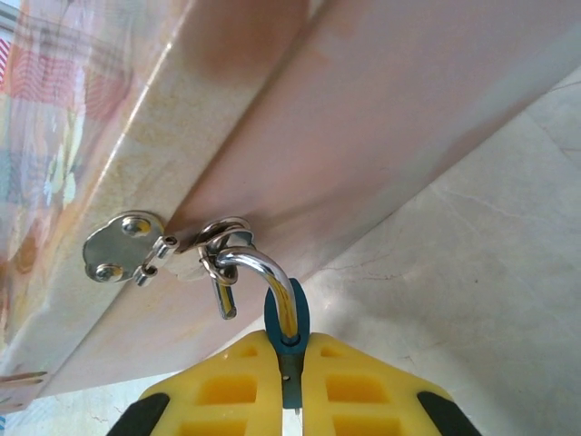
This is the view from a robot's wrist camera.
Estimate how far from the lens the silver hasp at pixel (121, 245) is. I need it in centimetres.
=> 6.6 centimetres
What's the depth of the surface at (324, 100) in this frame? I need it in centimetres.
=> 6.1 centimetres
How far does the pink tin at pixel (363, 118) sit from the surface at (144, 334)? I need it in centimetres.
=> 10.0 centimetres
